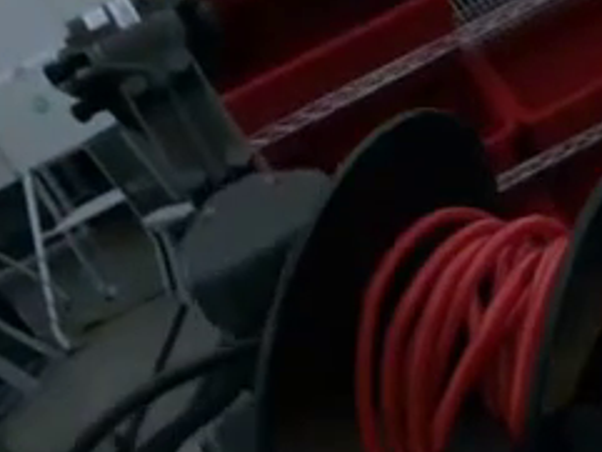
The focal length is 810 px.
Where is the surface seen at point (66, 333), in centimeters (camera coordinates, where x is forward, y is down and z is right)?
(490.7, 61.8, -128.4)

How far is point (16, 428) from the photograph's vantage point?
3.885 meters

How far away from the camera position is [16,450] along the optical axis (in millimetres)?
3416

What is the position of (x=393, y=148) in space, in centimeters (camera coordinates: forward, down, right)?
(11.9, -1.1, 1.4)

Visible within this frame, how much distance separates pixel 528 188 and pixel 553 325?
1863 millimetres

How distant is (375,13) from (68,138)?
3489 mm

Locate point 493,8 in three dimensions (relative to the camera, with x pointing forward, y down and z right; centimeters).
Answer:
(179.1, -48.2, 42.6)

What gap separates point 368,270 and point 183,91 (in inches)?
12.96

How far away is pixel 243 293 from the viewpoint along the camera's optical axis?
267 mm

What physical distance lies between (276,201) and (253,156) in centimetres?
13.2

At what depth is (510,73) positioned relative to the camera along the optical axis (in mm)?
1888

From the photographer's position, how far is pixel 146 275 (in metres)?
5.266

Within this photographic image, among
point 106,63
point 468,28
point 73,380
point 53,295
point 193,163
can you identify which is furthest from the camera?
point 53,295

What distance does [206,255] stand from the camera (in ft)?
0.905

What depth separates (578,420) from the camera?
0.091 metres

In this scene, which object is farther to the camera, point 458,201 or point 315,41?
point 315,41

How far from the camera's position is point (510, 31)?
1.884 metres

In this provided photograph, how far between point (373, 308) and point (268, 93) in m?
1.647

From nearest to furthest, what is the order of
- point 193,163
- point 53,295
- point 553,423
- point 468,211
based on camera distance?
1. point 553,423
2. point 468,211
3. point 193,163
4. point 53,295

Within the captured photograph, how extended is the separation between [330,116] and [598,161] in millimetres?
640

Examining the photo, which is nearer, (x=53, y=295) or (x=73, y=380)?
(x=73, y=380)

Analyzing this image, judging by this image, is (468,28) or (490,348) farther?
(468,28)

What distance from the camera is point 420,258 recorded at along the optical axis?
121mm
